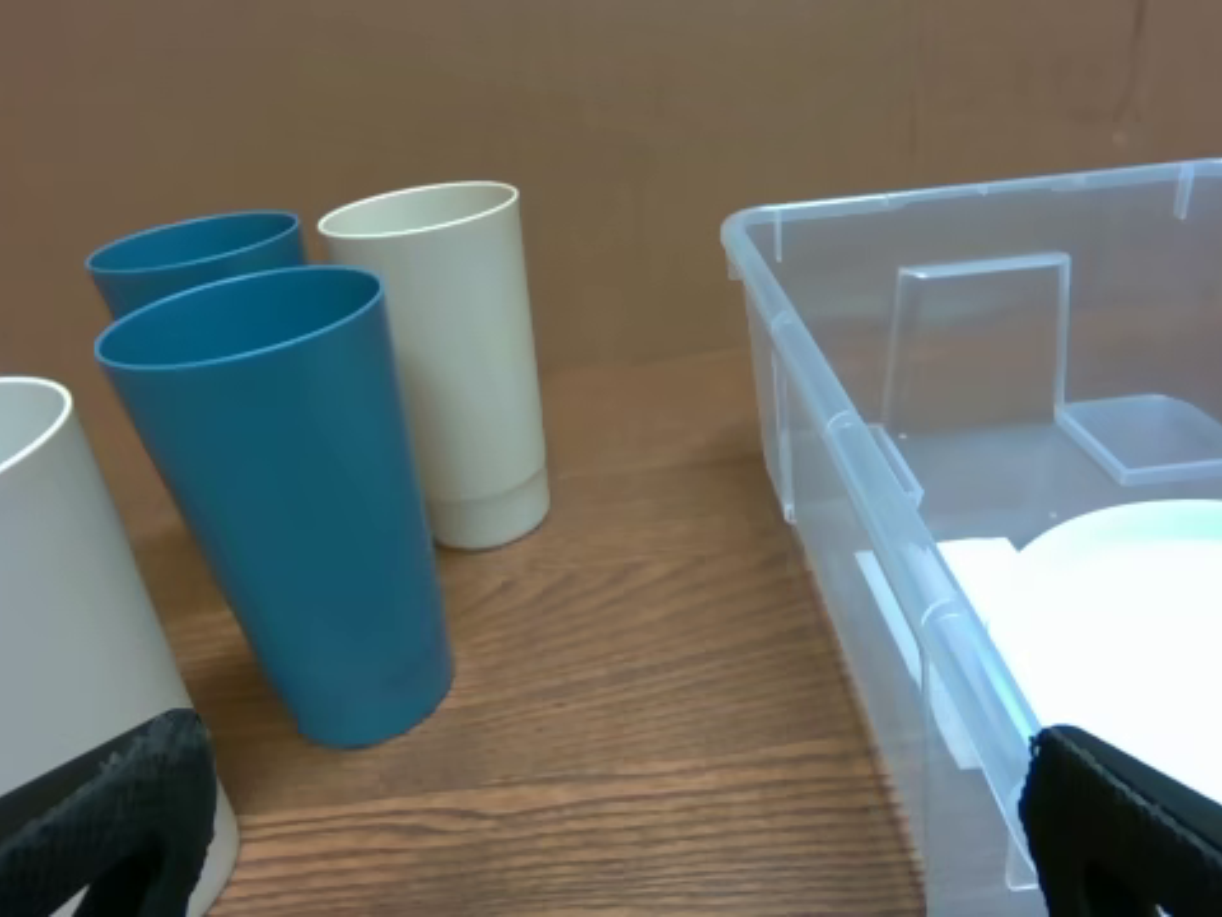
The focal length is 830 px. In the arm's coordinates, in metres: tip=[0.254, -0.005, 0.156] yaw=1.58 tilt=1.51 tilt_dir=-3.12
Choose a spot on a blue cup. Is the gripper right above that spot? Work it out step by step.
Blue cup: pixel (248, 365)
Where the gripper would land: below the image
Error right in the image ≈ -0.108 m
Error up in the image ≈ 0.147 m
Image right, in the arm's axes = (cos(yaw), sin(yaw)) = (cos(1.58), sin(1.58)) = (-0.009, 1.000)
Image up, in the arm's axes = (-sin(yaw), cos(yaw)) = (-1.000, -0.009)
Move = error right × image right + error up × image up = -0.108 × (-0.009, 1.000) + 0.147 × (-1.000, -0.009) = (-0.146, -0.109) m
Target = tip + move = (0.254, -0.005) + (-0.146, -0.109) = (0.108, -0.114) m
Length of the move = √((-0.146)² + (-0.109)²) = 0.182 m
Lined up (within 0.02 m)? 0.182 ≥ 0.02, so no
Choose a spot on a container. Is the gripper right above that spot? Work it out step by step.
Container: pixel (1022, 373)
Where the gripper would land: below the image
Error right in the image ≈ 0.209 m
Error up in the image ≈ 0.363 m
Image right, in the arm's axes = (cos(yaw), sin(yaw)) = (cos(1.58), sin(1.58)) = (-0.009, 1.000)
Image up, in the arm's axes = (-sin(yaw), cos(yaw)) = (-1.000, -0.009)
Move = error right × image right + error up × image up = 0.209 × (-0.009, 1.000) + 0.363 × (-1.000, -0.009) = (-0.365, 0.206) m
Target = tip + move = (0.254, -0.005) + (-0.365, 0.206) = (-0.111, 0.201) m
Length of the move = √((-0.365)² + 0.206²) = 0.419 m
Lined up (within 0.02 m)? 0.419 ≥ 0.02, so no
